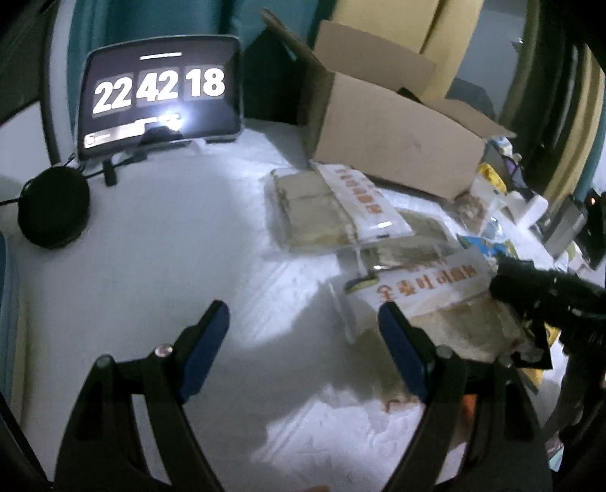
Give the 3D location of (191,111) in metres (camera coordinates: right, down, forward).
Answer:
(-0.149, -0.180, 0.253)

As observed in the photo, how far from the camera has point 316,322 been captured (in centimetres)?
14.2

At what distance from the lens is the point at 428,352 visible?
0.070m

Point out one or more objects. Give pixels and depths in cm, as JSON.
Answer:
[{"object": "white table", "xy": [159, 242], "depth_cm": 15.6}]

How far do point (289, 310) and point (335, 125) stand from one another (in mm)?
197

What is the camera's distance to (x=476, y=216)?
0.269 metres

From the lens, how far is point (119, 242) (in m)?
0.146

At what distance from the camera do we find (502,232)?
0.941 ft

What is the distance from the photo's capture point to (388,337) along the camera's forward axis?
3.78 inches

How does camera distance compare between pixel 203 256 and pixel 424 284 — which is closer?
pixel 424 284

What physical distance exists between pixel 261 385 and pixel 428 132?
1.029ft

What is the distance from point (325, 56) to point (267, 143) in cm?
23.3

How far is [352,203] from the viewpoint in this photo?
0.581 ft

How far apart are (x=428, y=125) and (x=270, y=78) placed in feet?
1.000

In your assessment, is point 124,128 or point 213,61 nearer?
point 124,128

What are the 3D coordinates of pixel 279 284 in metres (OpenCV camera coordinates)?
(-0.015, 0.027, 0.156)

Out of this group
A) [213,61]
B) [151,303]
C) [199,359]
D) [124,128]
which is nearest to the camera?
[199,359]

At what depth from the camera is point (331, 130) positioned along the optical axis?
231 millimetres
